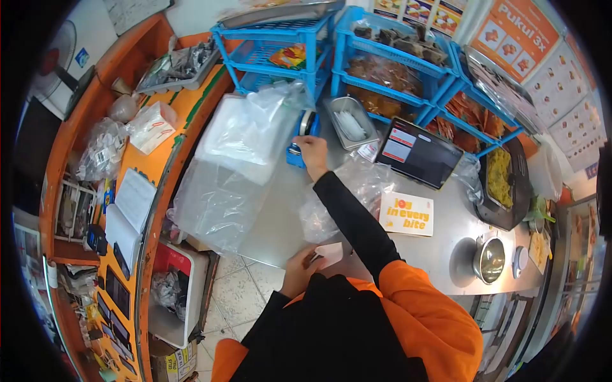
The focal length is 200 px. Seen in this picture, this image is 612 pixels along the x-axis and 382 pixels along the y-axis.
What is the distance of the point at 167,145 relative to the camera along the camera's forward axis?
613 millimetres

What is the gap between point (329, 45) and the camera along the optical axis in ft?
1.579

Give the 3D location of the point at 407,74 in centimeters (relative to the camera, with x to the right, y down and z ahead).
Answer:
(29.3, -36.6, 47.8)

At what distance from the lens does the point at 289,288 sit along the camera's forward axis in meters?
0.417

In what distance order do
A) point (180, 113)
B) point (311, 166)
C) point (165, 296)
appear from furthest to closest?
point (165, 296) → point (180, 113) → point (311, 166)

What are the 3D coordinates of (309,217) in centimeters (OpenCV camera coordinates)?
(-0.9, 6.5, 50.6)

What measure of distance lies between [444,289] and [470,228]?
240 millimetres

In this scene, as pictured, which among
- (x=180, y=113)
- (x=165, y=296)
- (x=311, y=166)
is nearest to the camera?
(x=311, y=166)

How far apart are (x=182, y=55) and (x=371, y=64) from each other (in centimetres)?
82.6

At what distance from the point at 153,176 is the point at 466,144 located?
3.940ft

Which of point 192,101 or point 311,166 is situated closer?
point 311,166

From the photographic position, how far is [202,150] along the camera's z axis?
0.579 metres

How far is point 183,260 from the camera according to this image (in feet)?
3.471

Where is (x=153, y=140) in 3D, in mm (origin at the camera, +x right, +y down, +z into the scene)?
(-607, -197, 545)

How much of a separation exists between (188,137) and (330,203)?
605mm

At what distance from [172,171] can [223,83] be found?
17.50 inches

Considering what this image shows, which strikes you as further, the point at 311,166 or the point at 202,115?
the point at 202,115

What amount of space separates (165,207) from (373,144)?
78.6 cm

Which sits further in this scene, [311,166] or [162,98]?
[162,98]

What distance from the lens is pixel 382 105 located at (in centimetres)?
58.4

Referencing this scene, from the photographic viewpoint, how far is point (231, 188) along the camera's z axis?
541 millimetres

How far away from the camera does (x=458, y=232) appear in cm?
52.7

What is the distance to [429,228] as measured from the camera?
1.531 feet
